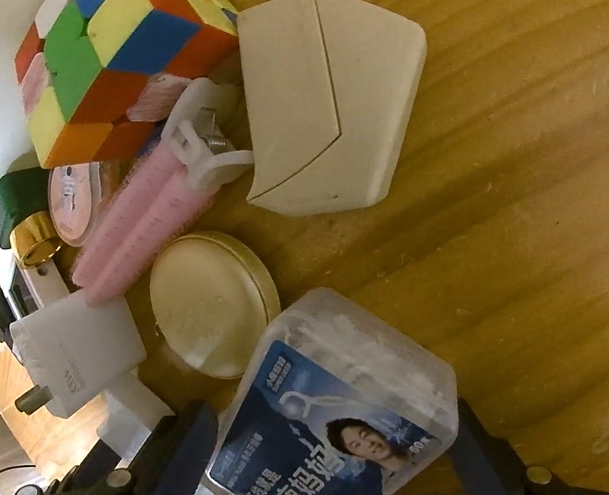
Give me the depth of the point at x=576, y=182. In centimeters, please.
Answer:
9.3
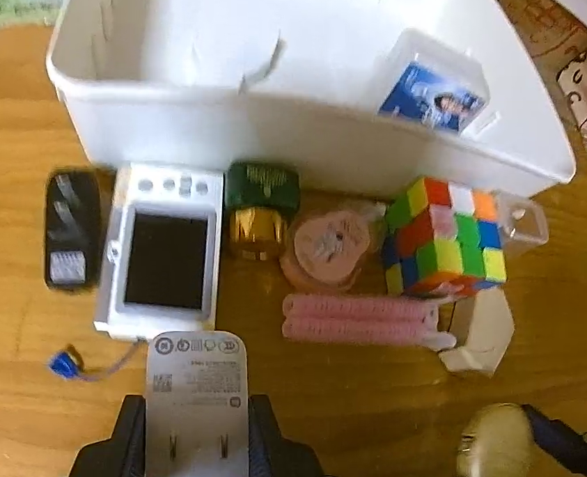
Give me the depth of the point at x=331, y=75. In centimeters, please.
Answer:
31.1
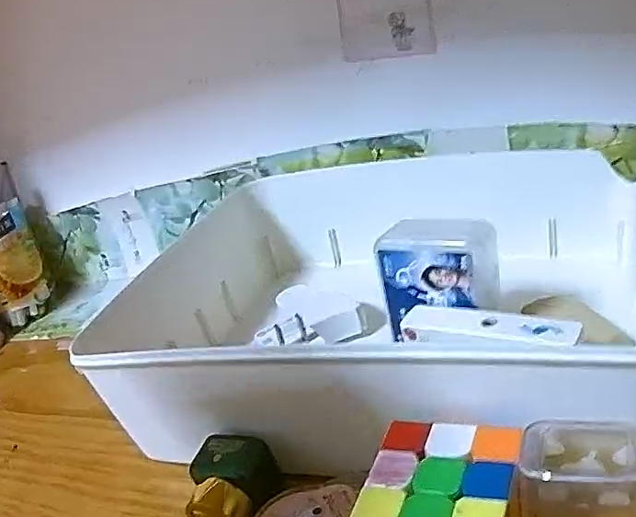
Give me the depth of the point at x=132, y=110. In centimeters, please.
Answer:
52.4
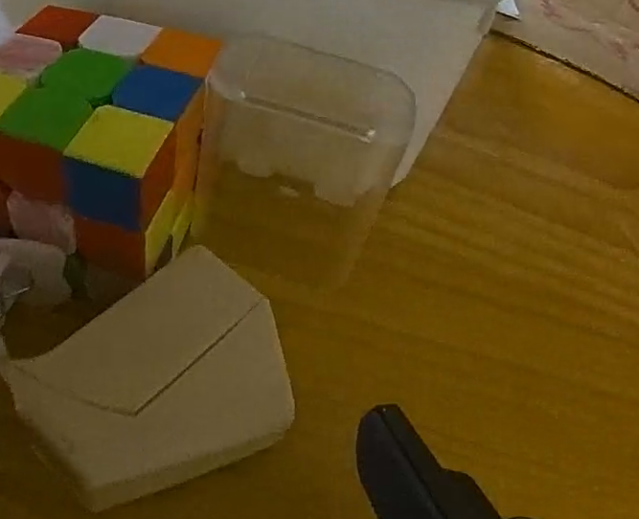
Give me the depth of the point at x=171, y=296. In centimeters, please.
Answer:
12.7
